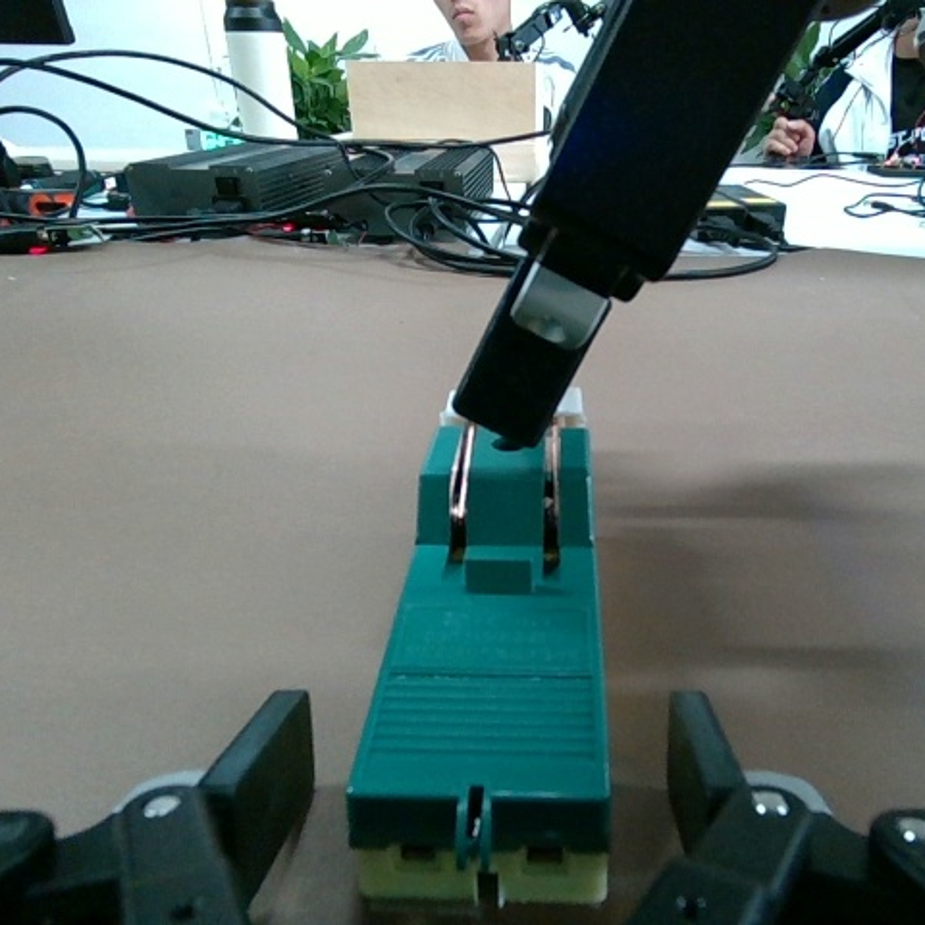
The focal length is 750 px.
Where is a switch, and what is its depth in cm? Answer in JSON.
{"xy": [488, 673], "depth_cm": 14.3}
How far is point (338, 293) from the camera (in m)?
0.482
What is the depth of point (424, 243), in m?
0.545
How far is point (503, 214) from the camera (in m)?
0.611
